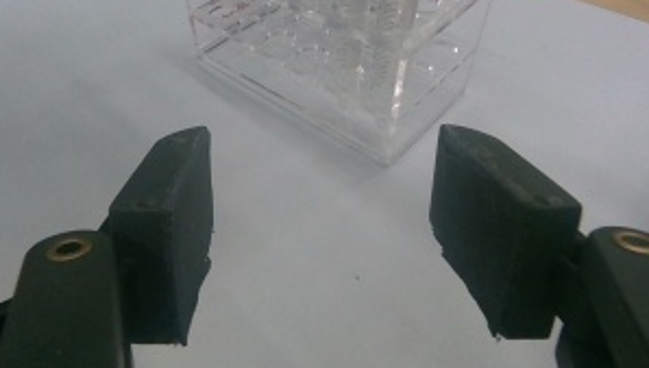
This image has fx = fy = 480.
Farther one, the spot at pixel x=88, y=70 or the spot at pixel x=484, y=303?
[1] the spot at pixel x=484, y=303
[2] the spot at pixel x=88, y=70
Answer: [2] the spot at pixel x=88, y=70
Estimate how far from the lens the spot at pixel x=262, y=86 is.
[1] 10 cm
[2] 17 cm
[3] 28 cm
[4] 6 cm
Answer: [3] 28 cm
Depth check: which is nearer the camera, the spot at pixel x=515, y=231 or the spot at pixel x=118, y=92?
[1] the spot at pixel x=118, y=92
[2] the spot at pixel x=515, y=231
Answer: [2] the spot at pixel x=515, y=231
